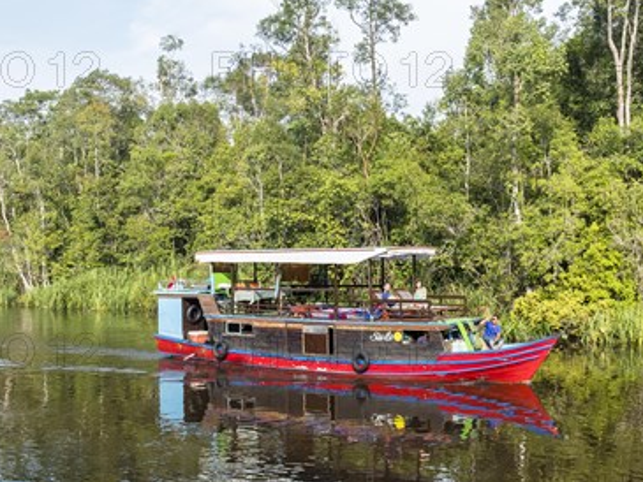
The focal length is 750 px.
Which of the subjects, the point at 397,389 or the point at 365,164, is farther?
the point at 365,164

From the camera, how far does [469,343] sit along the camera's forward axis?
66.7 feet

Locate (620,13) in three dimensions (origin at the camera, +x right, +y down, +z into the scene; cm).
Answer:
(1450, -1106, 3562)

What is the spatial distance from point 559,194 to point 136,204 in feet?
109

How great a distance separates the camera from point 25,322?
38680mm

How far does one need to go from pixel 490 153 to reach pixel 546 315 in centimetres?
840

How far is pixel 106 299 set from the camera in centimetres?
4539

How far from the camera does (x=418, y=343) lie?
20.5 m

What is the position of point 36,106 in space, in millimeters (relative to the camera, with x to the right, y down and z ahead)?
(-23554, -11152, 64914)

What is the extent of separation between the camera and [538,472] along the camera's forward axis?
492 inches

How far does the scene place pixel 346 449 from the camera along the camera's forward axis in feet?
47.6

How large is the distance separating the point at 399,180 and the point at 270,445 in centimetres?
2078

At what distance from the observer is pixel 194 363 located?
24.9 metres

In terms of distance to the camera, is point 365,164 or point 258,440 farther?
point 365,164

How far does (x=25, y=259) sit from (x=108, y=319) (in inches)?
637

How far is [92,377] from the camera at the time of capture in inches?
897

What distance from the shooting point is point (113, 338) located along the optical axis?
31.4m

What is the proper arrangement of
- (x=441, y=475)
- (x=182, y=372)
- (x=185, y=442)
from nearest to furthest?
(x=441, y=475) → (x=185, y=442) → (x=182, y=372)

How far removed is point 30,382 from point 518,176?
61.9ft

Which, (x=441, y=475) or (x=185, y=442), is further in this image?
(x=185, y=442)

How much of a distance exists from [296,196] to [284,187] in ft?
3.97

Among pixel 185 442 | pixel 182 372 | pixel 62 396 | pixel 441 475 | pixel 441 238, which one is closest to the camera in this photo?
pixel 441 475

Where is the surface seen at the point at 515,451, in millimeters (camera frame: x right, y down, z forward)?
(3652, 3972, 13849)
